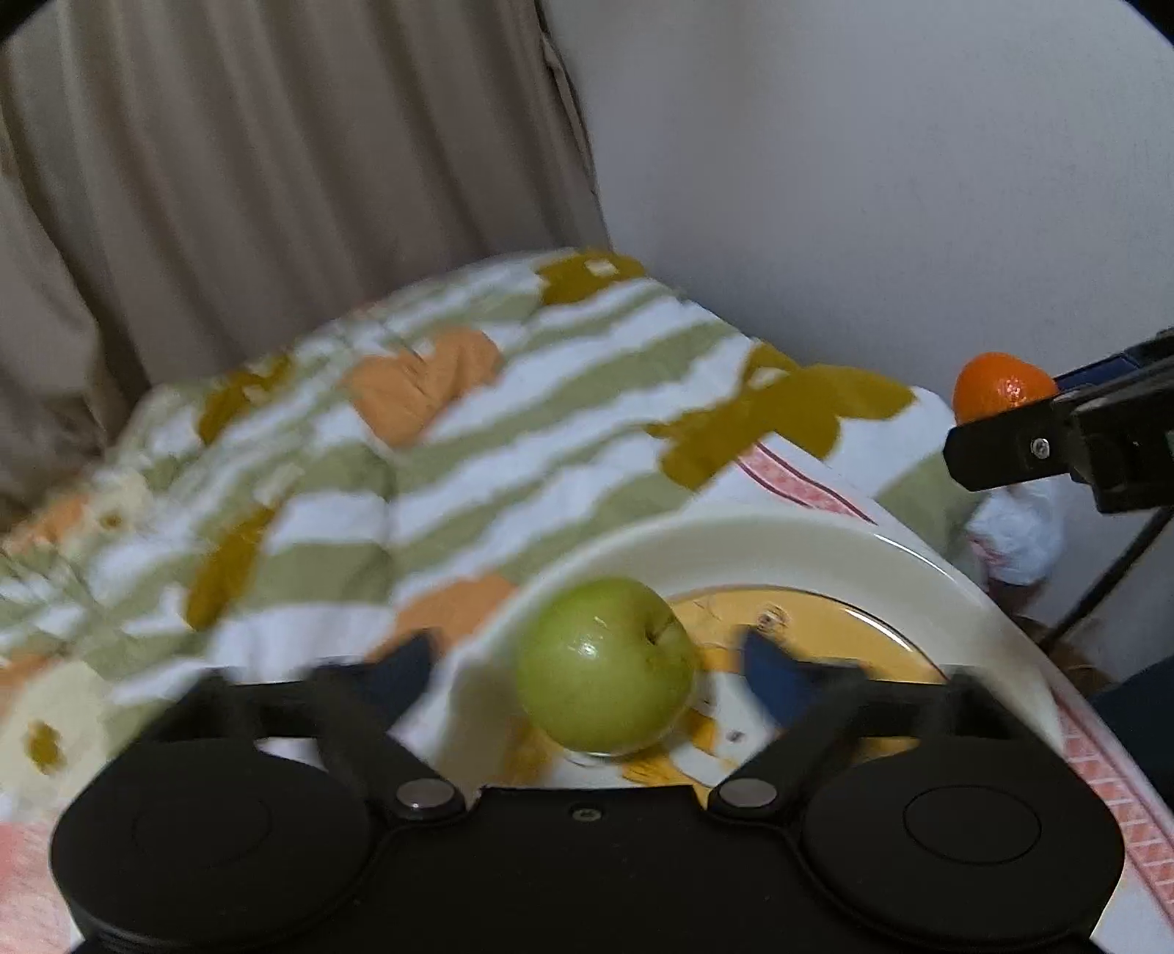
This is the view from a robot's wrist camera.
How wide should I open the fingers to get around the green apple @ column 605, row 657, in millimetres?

Around 51 millimetres, I'd say.

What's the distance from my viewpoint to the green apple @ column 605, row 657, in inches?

Looks like 5.7 inches.

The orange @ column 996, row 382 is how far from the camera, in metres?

Looks like 0.120 metres.

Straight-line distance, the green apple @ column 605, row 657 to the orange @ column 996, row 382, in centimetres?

My estimate is 13.6 centimetres.

